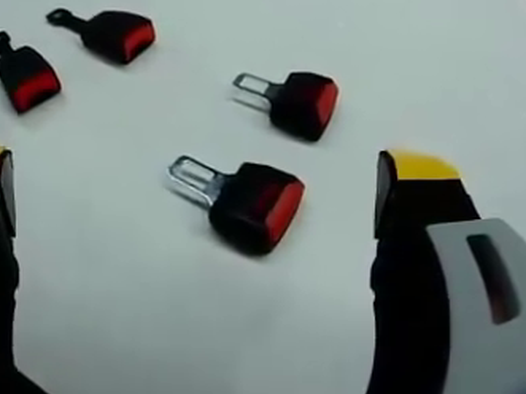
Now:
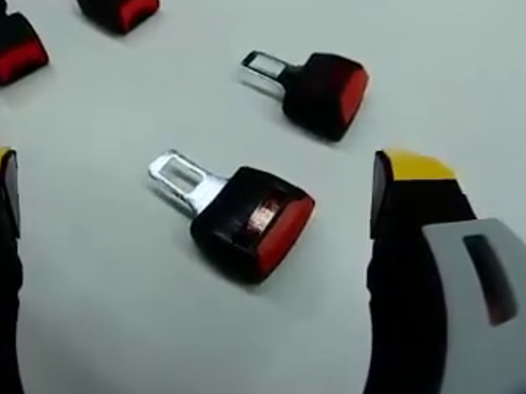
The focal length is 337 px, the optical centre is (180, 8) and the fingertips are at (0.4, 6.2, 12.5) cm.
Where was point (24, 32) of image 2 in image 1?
[37, 64]
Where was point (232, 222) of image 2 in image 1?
[242, 204]
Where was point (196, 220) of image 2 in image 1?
[211, 209]
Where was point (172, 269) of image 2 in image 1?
[191, 251]
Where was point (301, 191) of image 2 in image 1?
[293, 177]
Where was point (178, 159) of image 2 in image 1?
[191, 163]
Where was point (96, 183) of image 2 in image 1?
[120, 188]
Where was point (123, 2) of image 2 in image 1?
[125, 36]
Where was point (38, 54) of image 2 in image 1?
[53, 84]
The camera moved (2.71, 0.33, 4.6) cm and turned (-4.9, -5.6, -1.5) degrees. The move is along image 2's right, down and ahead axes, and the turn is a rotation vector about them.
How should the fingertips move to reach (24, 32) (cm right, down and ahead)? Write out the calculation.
Same point in image 1: (37, 64)
Lens distortion: large, but it has little effect on this depth
With the camera's turn undone = (37, 64) rotated by (4.9, 5.6, 1.5) degrees = (75, 30)
Parallax in x = 75 - 24 = 51 px
Pixels from centre = 75 - 180 = -105 px
Depth = (focal length * move right - pixels from centre * move ahead) / parallax = (337 * 2.71 - (-105) * 4.6) / 51 = (913.27 - (-483)) / 51 = 1396.27 / 51 = 27.4 cm
Right of the camera: about -13.7 cm
Down from the camera: about 2.1 cm
From the fingertips = (right, down, depth) - fingertips = (-13.7, 2.1, 27.4) - (0.4, 6.2, 12.5) = (-14.1, -4.1, 14.9) cm
Between the fingers? no
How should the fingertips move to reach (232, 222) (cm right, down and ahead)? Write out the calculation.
Same point in image 1: (242, 204)
Lens distortion: large, but it has little effect on this depth
With the camera's turn undone = (242, 204) rotated by (4.9, 5.6, 1.5) degrees = (268, 173)
Parallax in y = 173 - 222 = -49 px
Pixels from centre = 173 - 8 = 165 px
Depth = (focal length * move down - pixels from centre * move ahead) / parallax = (337 * 0.33 - 165 * 4.6) / (-49) = (111.21 - 759) / (-49) = -647.79 / (-49) = 13.2 cm
Right of the camera: about 2.4 cm
Down from the camera: about 9.9 cm
From the fingertips = (right, down, depth) - fingertips = (2.4, 9.9, 13.2) - (0.4, 6.2, 12.5) = (2.0, 3.7, 0.7) cm
Between the fingers? no
